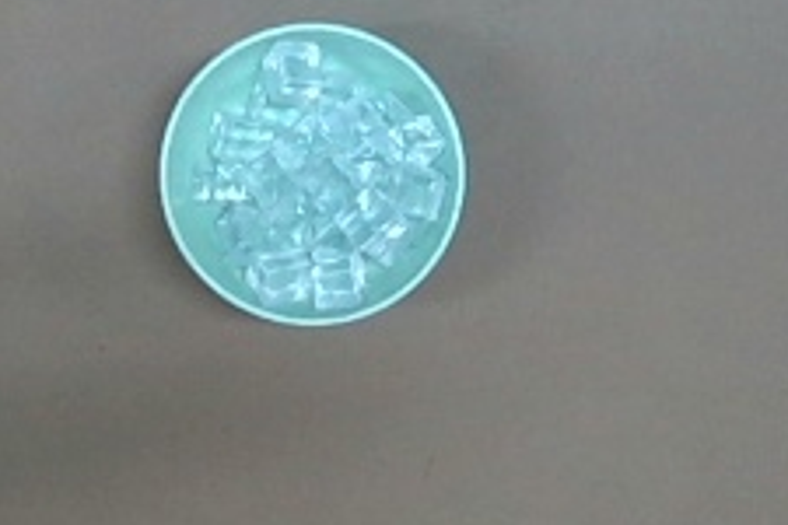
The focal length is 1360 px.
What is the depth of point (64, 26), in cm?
64.3
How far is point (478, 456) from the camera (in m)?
0.662
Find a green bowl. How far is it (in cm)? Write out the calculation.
Location: (376, 61)
Edge pixels: (162, 173), (464, 173)
Size in pixels = 464 - 162 = 302 px
Real size ≈ 13.4 cm
Depth = focal length * real size / size in pixels = 1360 * 13.4 / 302 = 60.3 cm
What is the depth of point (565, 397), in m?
0.659
